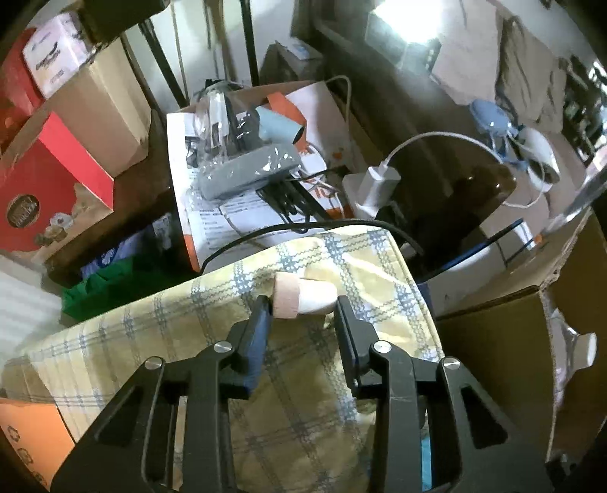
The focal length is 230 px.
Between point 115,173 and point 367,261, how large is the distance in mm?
528

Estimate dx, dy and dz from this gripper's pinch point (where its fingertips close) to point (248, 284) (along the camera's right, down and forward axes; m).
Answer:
(-0.027, -0.017, -0.004)

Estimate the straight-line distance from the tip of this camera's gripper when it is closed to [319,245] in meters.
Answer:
0.040

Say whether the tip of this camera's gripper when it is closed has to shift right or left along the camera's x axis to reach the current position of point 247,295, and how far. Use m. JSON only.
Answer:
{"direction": "left", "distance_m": 0.028}

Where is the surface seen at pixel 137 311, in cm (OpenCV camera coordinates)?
(-10.2, 3.8, 12.1)

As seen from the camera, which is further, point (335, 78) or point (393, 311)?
point (335, 78)

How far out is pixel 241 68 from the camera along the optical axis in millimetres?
594

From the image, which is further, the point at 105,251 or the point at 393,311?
the point at 105,251

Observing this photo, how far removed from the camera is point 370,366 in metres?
0.073

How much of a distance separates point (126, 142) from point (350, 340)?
0.509 m

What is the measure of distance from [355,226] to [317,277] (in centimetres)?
3.9

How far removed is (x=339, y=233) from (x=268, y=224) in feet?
0.731

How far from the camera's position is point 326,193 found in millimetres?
379

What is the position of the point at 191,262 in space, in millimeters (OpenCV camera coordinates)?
(-136, 14, 277)

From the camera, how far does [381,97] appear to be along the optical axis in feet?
0.998

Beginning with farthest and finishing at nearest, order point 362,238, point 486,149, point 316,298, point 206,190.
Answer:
point 206,190 > point 486,149 > point 362,238 > point 316,298

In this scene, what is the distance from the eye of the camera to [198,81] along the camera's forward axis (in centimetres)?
57.6

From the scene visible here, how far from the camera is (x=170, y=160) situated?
0.316 metres

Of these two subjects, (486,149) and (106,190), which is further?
(106,190)

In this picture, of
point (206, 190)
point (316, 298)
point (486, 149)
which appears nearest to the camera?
point (316, 298)

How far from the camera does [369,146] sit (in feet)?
1.260

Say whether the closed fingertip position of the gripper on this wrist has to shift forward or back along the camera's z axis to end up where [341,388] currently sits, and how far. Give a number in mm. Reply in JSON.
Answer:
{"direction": "back", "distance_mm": 22}

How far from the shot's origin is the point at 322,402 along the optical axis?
0.106 m

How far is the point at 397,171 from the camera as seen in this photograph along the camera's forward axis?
30.5 cm

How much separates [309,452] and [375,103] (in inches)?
17.58

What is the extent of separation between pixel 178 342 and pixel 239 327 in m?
0.053

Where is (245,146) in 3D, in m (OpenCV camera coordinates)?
(-0.081, -0.161, 0.331)
